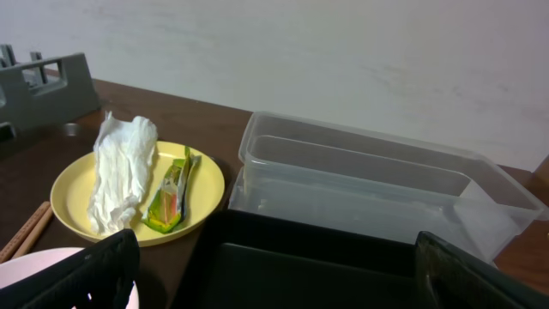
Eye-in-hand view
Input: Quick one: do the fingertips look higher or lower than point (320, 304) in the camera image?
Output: Higher
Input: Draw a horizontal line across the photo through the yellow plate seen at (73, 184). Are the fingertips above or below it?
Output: Below
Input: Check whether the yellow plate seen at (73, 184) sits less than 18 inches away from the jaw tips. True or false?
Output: True
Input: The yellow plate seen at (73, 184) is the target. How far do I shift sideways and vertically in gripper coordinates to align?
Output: Left by 9.1 inches, down by 3.7 inches
